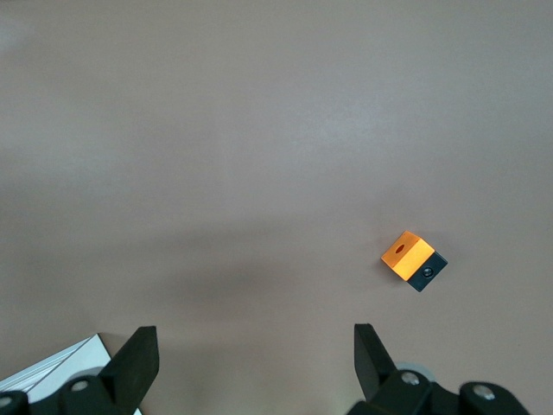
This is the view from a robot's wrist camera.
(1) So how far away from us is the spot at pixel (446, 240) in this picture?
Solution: Estimated at 62.8 centimeters.
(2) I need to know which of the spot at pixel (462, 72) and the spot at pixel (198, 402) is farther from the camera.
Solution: Farther: the spot at pixel (198, 402)
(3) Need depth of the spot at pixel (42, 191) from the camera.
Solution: About 64.4 centimeters.
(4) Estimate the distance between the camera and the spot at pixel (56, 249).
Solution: It's roughly 65.7 centimeters from the lens.
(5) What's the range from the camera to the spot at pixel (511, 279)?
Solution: The spot at pixel (511, 279) sits about 63.1 centimeters away.
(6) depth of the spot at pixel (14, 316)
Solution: Somewhere near 67.6 centimeters.
